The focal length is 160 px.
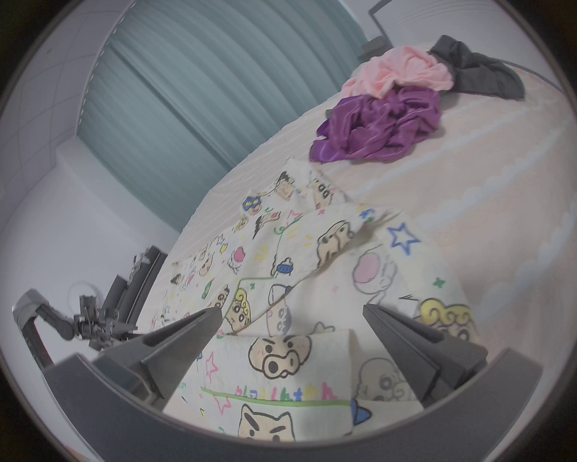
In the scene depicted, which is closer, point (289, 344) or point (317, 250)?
point (289, 344)

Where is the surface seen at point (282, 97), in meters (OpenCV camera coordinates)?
(-0.046, -1.132, 1.067)

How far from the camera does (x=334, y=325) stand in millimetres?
102

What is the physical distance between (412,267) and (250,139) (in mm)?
1603

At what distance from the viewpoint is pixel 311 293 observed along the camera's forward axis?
128 millimetres

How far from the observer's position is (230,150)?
141.1cm

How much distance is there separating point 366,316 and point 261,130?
5.161 feet

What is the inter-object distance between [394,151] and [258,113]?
143.9cm

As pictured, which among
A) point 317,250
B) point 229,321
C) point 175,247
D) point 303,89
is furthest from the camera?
point 303,89

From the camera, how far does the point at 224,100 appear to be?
3.519 ft

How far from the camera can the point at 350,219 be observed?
0.124 m

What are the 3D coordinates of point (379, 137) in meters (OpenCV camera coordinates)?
(0.111, -0.113, 0.156)

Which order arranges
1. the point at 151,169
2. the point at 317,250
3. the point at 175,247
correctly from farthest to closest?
1. the point at 151,169
2. the point at 175,247
3. the point at 317,250

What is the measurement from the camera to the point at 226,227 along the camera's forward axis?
0.380 metres

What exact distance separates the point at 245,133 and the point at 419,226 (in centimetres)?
158.8

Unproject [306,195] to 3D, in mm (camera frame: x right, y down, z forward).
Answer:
(24, -47, 203)

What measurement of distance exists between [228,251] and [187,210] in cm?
214.7

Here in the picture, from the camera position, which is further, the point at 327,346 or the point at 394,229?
the point at 394,229

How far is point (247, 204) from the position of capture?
0.976 ft

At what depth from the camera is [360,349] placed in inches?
3.08

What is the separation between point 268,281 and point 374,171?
0.180 meters

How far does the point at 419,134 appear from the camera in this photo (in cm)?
14.5

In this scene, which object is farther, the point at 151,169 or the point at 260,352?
the point at 151,169
